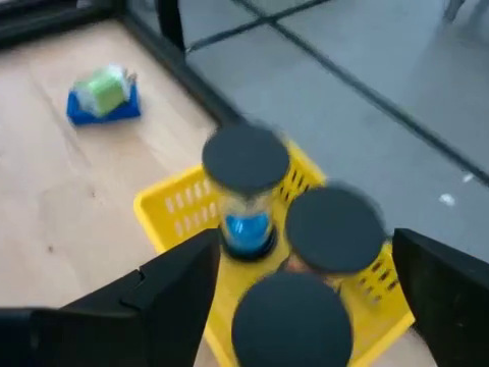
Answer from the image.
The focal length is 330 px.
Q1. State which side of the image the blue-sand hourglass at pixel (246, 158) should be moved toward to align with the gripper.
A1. right

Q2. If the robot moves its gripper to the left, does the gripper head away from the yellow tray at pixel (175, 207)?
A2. Nope.

